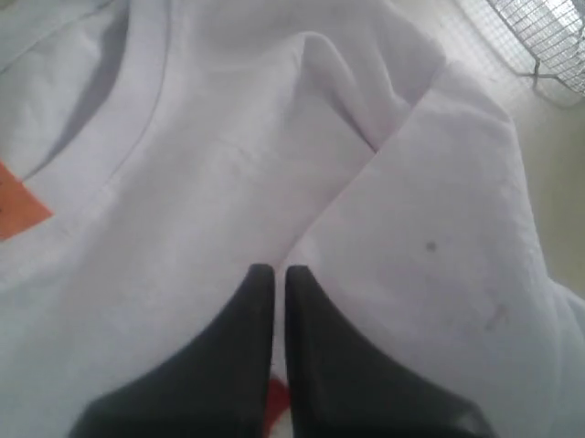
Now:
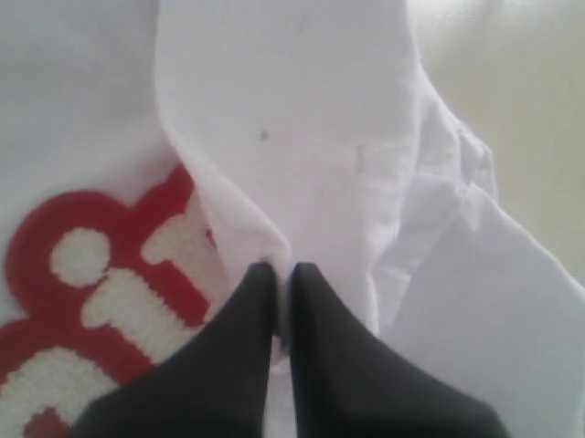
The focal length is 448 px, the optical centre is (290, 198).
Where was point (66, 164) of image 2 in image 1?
hidden
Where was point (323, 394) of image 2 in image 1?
on the gripper
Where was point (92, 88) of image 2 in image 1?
hidden
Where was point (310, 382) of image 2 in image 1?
on the gripper
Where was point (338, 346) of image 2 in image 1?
on the gripper
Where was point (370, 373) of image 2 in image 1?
on the gripper
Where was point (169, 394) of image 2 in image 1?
on the gripper
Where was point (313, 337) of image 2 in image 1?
on the gripper
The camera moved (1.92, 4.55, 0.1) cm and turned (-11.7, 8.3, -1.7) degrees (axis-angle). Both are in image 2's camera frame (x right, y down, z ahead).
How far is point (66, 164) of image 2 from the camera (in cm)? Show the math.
In image 1: hidden, so can't triangulate
Depth: about 13.7 cm
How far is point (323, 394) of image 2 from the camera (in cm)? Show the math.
In image 1: it moves with the camera, so can't triangulate
Depth: about 5.9 cm
